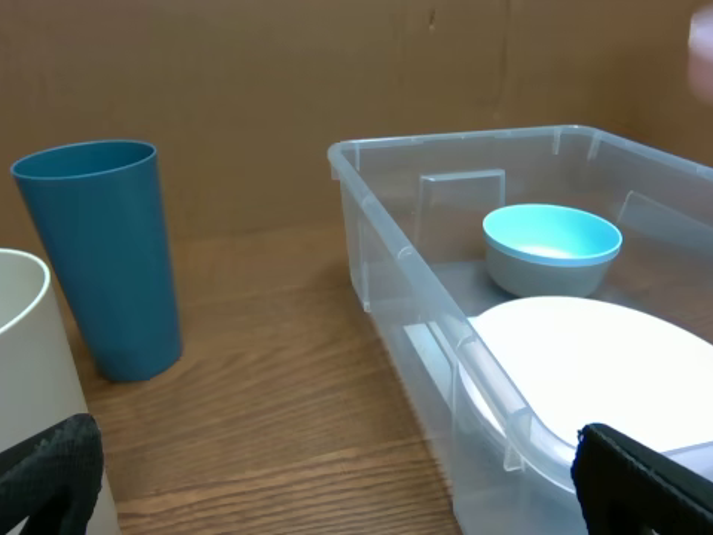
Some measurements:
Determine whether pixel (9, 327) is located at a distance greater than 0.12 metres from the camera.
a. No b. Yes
b

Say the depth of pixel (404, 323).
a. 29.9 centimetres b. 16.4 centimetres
a

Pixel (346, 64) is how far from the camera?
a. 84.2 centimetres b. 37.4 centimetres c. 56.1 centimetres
c

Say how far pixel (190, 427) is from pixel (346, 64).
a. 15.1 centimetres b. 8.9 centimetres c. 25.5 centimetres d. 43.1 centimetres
d

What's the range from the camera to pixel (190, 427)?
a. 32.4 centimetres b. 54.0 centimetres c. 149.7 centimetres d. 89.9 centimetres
a

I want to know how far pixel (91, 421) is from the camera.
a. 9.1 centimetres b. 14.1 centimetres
a

